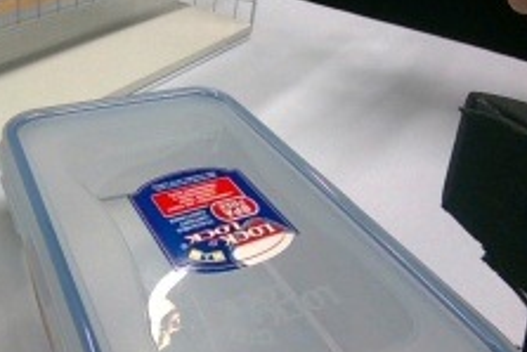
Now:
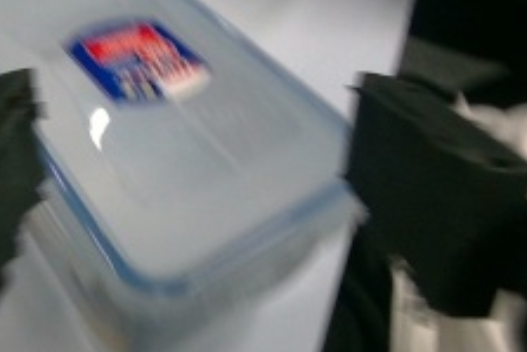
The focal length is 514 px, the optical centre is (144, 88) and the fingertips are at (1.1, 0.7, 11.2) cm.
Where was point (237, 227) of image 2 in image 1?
out of view
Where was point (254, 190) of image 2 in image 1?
out of view
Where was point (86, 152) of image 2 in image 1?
[136, 336]
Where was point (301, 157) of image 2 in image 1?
out of view
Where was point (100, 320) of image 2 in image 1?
out of view
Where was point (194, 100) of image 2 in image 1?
[275, 272]
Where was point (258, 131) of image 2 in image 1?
[355, 318]
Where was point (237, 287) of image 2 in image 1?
out of view
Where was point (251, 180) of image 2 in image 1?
out of view
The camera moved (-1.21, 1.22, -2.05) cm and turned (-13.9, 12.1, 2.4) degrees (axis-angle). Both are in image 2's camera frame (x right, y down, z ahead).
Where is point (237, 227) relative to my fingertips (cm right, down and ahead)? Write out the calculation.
In image 1: out of view, so can't triangulate
Estimated depth: about 15.7 cm
Right of the camera = (x - centre x) * depth / focal length = (237 - 144) * 15.7 / 514 = 2.8 cm
Down from the camera = (y - centre y) * depth / focal length = (227 - 88) * 15.7 / 514 = 4.2 cm
Offset = (right, down, depth) - fingertips = (2.8, 4.2, 15.7) - (1.1, 0.7, 11.2) = (1.7, 3.5, 4.5) cm
Is that point where the fingertips would close? no
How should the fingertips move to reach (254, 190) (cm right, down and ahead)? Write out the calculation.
In image 1: out of view, so can't triangulate
Estimated depth: about 17.0 cm
Right of the camera = (x - centre x) * depth / focal length = (254 - 144) * 17.0 / 514 = 3.6 cm
Down from the camera = (y - centre y) * depth / focal length = (190 - 88) * 17.0 / 514 = 3.4 cm
Offset = (right, down, depth) - fingertips = (3.6, 3.4, 17.0) - (1.1, 0.7, 11.2) = (2.5, 2.7, 5.8) cm
Is that point where the fingertips would close? no
